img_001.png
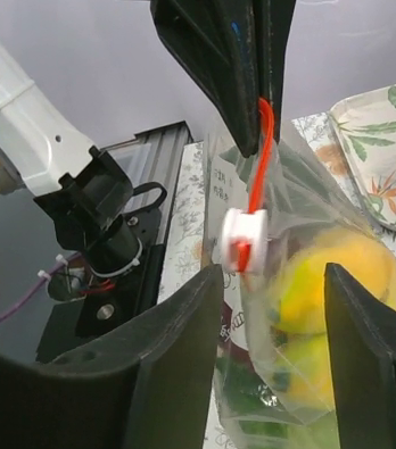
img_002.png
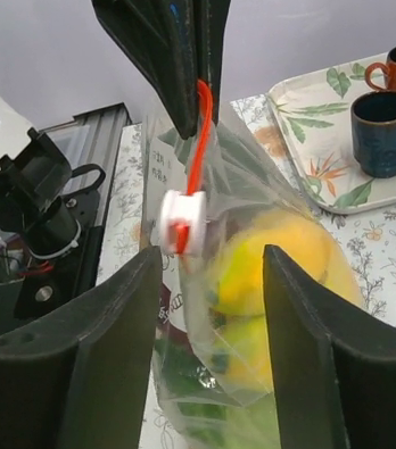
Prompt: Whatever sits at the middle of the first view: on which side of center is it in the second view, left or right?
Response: left

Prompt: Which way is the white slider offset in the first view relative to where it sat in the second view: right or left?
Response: right

